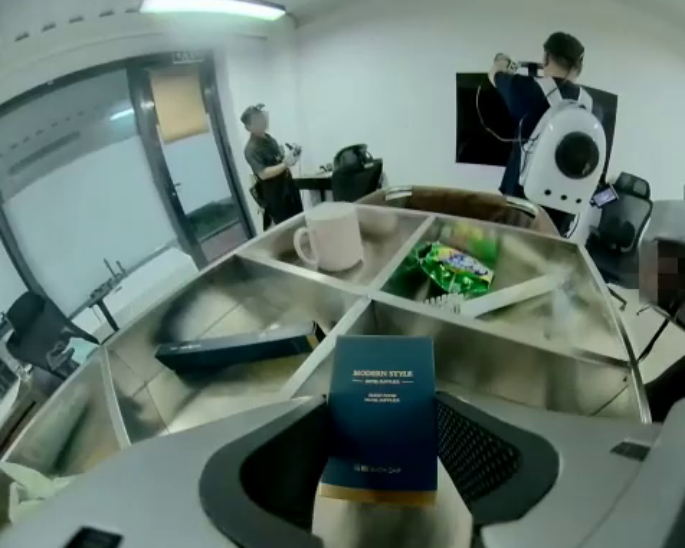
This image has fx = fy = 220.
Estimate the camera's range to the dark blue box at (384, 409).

approx. 8.5 centimetres

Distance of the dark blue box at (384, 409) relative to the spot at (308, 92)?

approx. 349.1 centimetres

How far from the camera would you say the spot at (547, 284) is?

approx. 22.9 centimetres

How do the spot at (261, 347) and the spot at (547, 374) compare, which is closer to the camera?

the spot at (547, 374)

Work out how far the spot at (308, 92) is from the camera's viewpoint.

approx. 249.0 centimetres

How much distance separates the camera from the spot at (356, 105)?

approx. 230.9 centimetres

